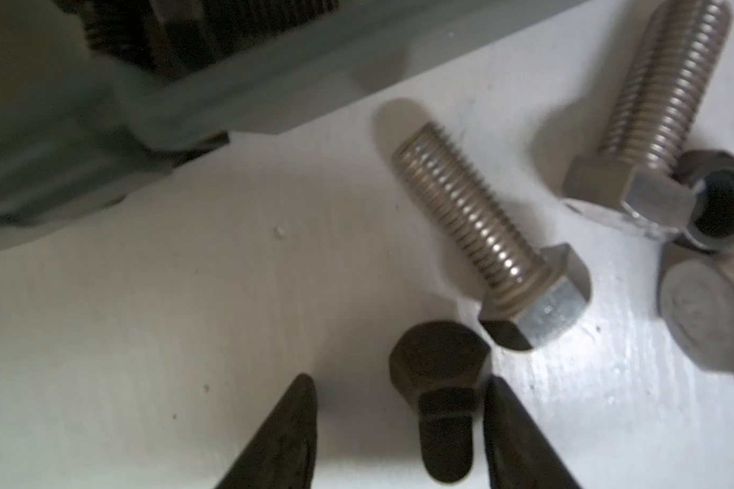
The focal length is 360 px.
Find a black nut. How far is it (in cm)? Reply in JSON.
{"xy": [724, 183], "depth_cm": 8.3}
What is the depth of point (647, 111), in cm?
7.6
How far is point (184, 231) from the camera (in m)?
0.092
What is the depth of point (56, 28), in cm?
8.5
